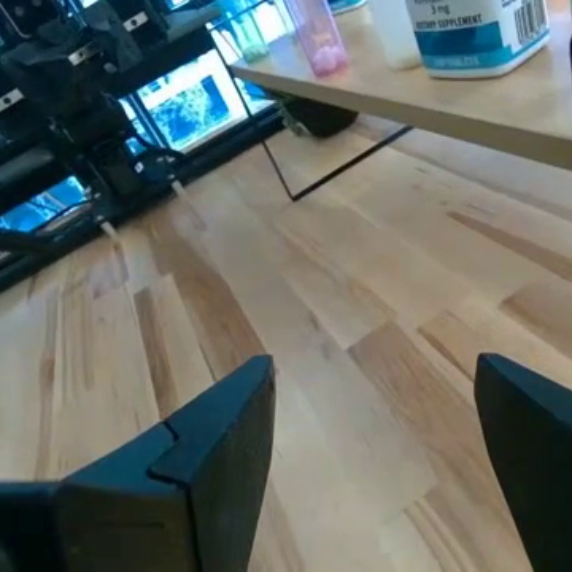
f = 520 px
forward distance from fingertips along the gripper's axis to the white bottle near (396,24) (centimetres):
18.9
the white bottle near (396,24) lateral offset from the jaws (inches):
right by 0.8
